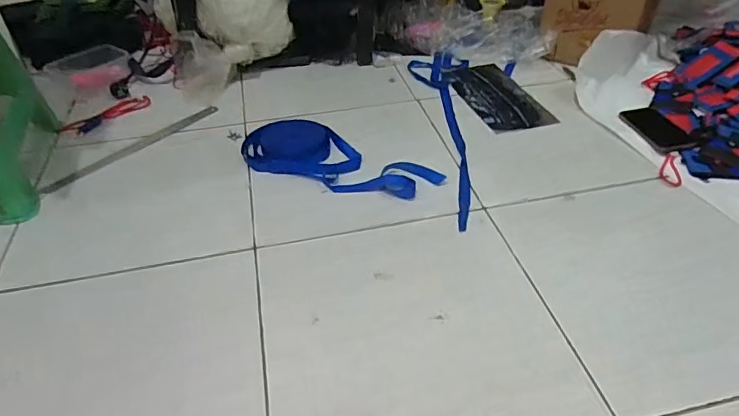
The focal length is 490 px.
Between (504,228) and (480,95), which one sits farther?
(480,95)

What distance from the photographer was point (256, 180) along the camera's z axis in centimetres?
94.2

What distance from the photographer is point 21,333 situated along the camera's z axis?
0.715 metres

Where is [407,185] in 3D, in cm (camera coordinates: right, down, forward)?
(7.1, -4.2, 90.5)

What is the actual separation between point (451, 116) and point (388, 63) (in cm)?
28.7

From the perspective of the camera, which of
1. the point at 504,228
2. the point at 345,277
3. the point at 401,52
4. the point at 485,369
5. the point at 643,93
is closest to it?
the point at 485,369

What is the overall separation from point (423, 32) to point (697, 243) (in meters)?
0.891

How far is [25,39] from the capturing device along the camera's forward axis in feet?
4.249

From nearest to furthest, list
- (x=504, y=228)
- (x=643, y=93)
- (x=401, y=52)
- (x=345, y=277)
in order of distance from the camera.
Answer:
(x=345, y=277)
(x=504, y=228)
(x=643, y=93)
(x=401, y=52)

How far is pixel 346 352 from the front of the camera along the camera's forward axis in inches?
25.79

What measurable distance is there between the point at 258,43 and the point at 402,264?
2.375ft

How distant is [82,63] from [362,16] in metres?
0.699

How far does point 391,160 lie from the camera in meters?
0.980

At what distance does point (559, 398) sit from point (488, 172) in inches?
17.86

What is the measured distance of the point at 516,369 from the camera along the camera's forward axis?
0.641 metres

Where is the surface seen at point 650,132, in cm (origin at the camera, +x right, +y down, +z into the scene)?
(58.1, -15.6, 101.6)

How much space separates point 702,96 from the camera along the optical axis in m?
1.104

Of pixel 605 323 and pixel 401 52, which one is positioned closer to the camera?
pixel 605 323

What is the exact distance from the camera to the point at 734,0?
4.267ft

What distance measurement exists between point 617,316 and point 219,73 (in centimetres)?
100.1

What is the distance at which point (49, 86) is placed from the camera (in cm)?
132.0

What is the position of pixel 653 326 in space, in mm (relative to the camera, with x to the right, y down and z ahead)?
(389, 163, 675)

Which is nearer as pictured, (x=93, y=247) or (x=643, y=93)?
(x=93, y=247)
